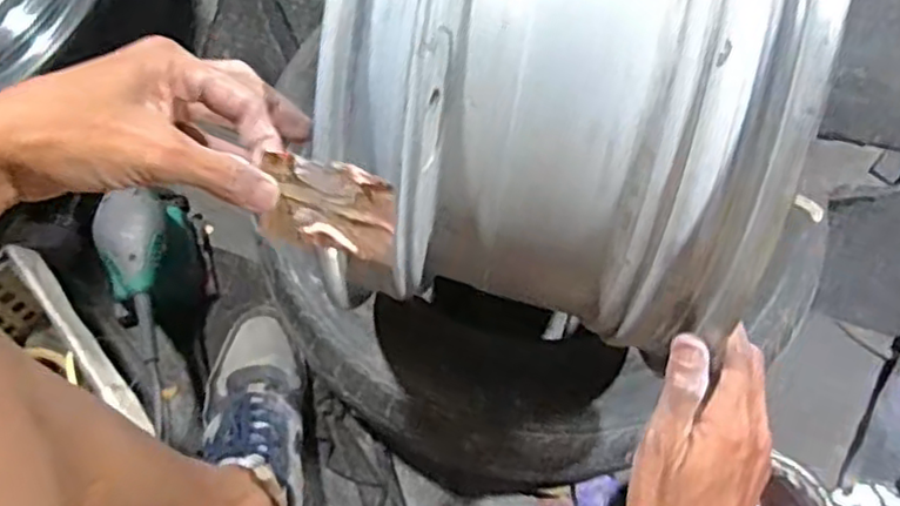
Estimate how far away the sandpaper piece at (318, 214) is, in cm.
36.6
